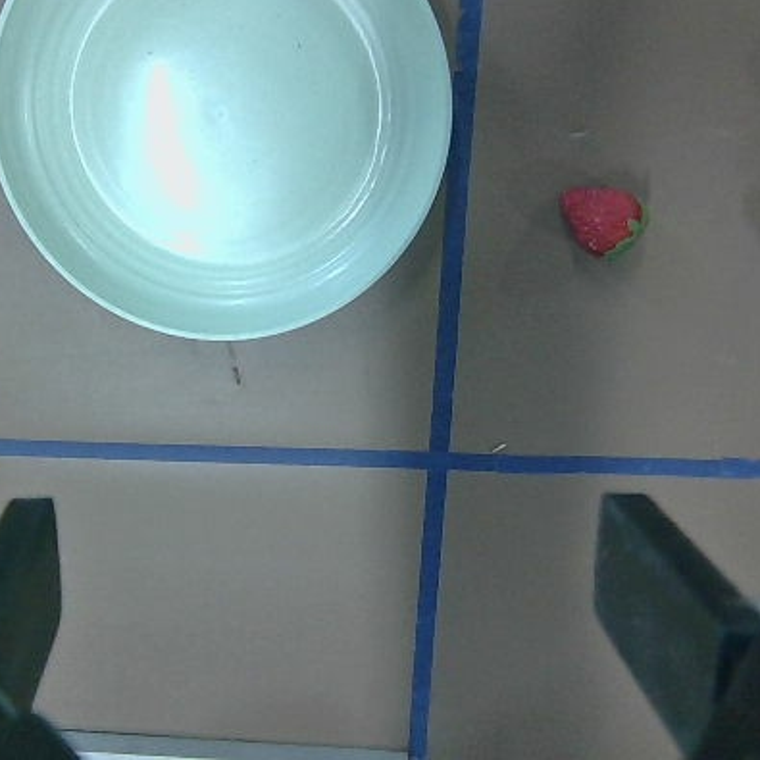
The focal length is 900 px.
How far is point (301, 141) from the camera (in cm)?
40.0
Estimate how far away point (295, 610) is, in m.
0.493
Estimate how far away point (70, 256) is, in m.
0.409
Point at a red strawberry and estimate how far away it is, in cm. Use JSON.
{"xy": [607, 216], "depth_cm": 38.2}
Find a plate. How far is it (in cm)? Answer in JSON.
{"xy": [218, 77], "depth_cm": 39.5}
